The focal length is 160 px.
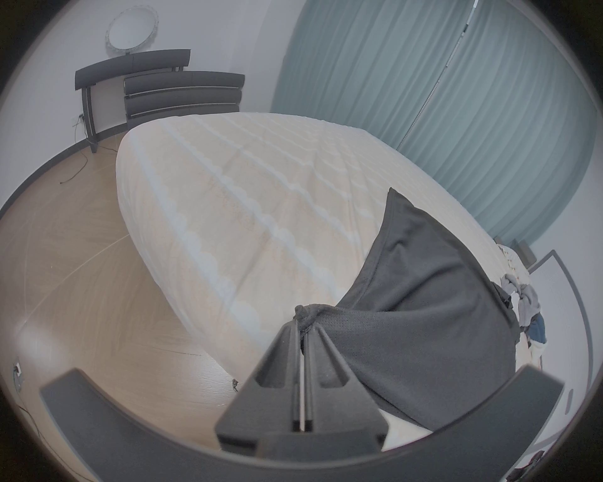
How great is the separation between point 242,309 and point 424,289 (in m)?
0.213

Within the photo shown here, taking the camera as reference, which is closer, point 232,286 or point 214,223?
point 232,286

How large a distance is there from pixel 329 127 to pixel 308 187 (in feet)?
1.993

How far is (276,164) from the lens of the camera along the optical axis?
25.5cm

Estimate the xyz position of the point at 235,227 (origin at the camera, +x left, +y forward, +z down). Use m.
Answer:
(0.065, 0.156, -0.014)

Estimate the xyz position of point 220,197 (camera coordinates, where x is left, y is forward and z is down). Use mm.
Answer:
(91, 171, -50)

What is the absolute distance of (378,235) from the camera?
0.724ft

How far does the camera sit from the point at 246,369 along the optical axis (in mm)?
104

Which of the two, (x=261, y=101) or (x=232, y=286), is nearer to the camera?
(x=232, y=286)

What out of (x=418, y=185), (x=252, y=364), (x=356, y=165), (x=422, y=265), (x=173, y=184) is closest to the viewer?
(x=252, y=364)

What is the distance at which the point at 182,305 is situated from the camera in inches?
5.13

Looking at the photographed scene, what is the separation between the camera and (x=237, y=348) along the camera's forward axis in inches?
4.19

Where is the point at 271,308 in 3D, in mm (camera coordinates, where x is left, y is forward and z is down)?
(22, 122, 52)

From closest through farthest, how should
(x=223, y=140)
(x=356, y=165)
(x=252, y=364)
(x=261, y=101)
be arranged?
(x=252, y=364) < (x=223, y=140) < (x=356, y=165) < (x=261, y=101)

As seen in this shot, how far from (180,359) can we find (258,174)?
535 millimetres

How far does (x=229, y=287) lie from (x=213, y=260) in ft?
0.094

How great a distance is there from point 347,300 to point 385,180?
0.389m

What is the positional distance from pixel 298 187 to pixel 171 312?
1.757 feet

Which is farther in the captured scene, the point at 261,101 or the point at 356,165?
the point at 261,101

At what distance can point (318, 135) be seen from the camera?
0.462 m

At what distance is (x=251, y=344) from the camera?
0.106m

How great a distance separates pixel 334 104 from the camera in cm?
133.3

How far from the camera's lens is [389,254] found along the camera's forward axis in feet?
0.630
